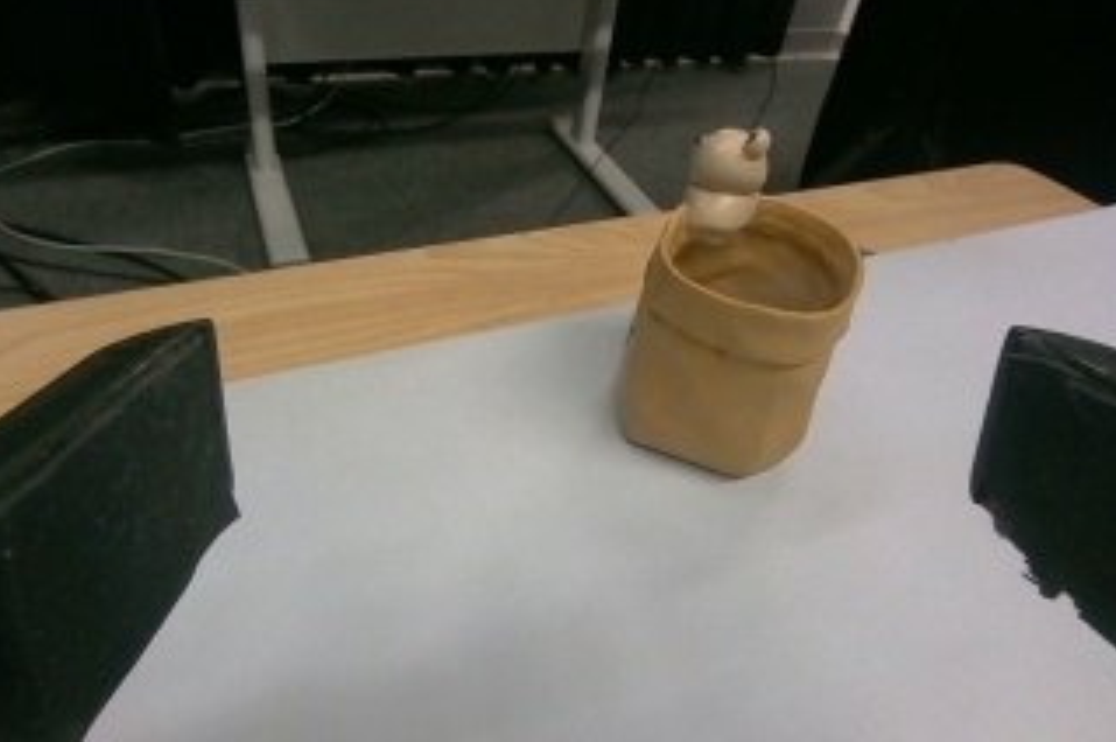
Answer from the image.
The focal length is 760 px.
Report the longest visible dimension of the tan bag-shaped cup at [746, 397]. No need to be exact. Around 10cm.
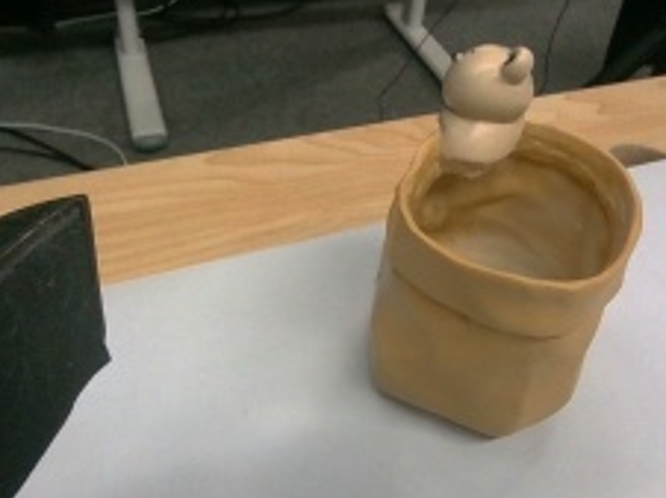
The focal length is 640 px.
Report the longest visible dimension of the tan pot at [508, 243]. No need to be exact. Around 10cm.
